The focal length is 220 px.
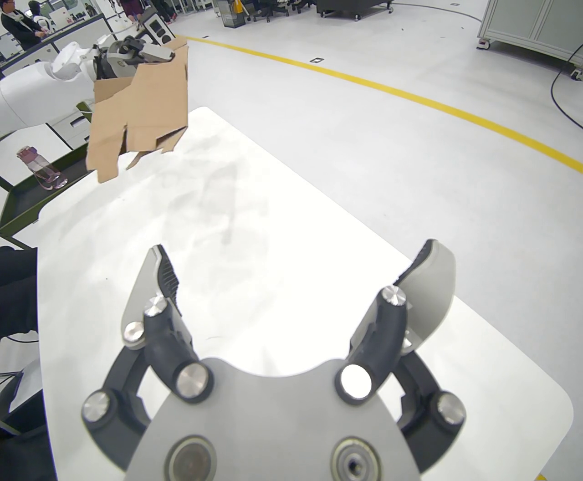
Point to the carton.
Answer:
(140, 109)

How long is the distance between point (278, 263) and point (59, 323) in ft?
1.412

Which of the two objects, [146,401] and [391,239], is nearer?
[146,401]

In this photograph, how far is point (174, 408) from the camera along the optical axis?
51 millimetres

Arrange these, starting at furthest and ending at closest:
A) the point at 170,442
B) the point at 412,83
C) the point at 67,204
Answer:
the point at 412,83
the point at 67,204
the point at 170,442

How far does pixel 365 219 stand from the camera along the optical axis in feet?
3.591

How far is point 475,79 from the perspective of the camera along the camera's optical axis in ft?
5.387

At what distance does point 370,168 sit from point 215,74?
2101 millimetres

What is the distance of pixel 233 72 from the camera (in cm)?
228.9

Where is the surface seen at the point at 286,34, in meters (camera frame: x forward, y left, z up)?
(2.786, 0.007, 2.550)

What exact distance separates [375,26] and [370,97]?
185.4cm

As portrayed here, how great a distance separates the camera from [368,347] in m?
0.064

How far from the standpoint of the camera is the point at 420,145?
4.319ft

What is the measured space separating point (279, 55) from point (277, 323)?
2.972 meters

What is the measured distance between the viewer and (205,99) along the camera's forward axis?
2.067 m

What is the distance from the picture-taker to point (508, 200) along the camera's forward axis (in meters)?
1.009

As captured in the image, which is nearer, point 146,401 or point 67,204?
point 146,401

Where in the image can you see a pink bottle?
(42, 171)

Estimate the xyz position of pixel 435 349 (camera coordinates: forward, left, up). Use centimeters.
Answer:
(25.3, -18.4, -15.3)
